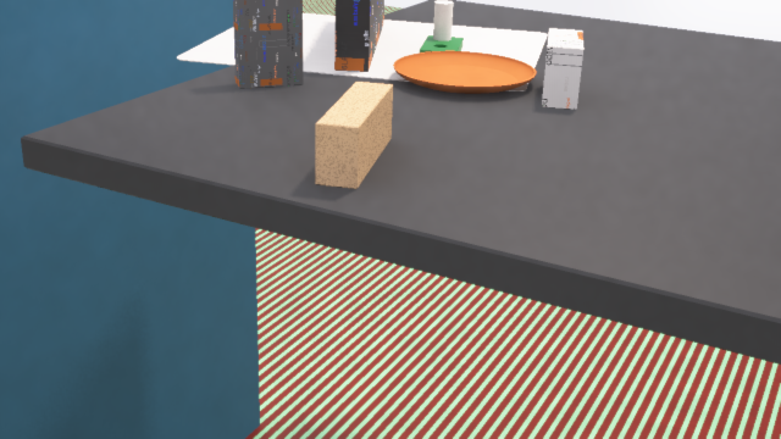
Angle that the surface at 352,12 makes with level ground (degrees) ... 90°
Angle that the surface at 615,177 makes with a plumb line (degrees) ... 90°
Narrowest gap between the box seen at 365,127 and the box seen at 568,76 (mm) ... 183mm
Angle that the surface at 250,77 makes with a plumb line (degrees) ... 0°
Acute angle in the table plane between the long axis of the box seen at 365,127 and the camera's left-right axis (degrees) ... 78°
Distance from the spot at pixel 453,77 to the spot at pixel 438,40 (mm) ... 133mm
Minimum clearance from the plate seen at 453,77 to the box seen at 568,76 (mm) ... 9mm
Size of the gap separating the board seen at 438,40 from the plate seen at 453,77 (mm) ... 6mm
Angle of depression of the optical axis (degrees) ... 23°
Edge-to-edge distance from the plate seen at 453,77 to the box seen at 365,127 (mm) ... 138mm
